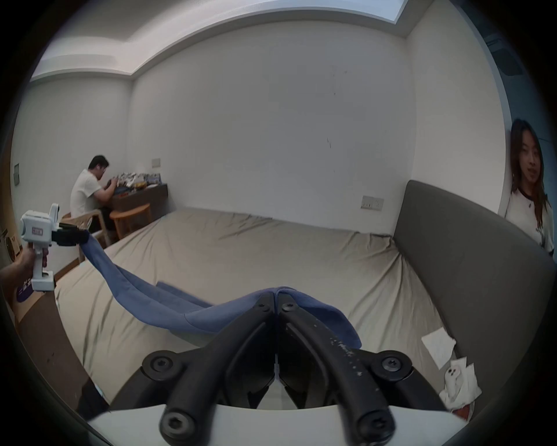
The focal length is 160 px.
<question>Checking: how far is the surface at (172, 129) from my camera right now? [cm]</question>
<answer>~126.4 cm</answer>
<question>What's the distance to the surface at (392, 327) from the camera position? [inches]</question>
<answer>~17.2 in</answer>
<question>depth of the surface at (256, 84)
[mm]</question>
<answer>~979 mm</answer>
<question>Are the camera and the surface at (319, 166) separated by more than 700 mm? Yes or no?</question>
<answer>yes</answer>
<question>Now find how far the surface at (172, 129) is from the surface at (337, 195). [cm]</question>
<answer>~168.4 cm</answer>
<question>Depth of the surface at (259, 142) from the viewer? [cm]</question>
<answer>~115.4 cm</answer>
